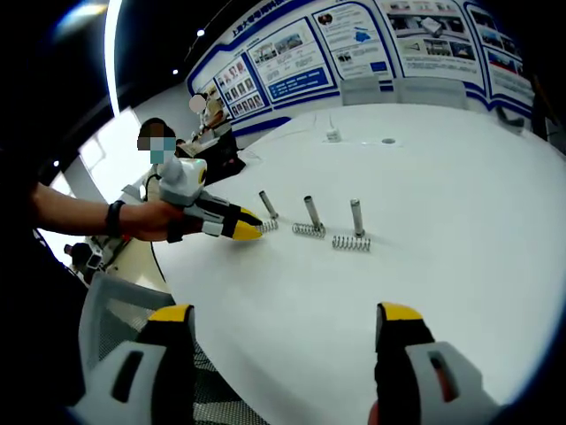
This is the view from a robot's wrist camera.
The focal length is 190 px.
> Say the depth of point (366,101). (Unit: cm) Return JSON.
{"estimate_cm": 146.9}
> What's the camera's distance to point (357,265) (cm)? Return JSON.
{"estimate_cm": 21.2}
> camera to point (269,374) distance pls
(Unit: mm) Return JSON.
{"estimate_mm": 146}
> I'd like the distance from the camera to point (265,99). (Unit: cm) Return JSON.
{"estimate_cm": 254.5}
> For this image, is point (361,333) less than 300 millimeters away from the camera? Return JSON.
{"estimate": true}
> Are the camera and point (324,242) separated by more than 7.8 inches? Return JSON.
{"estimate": true}
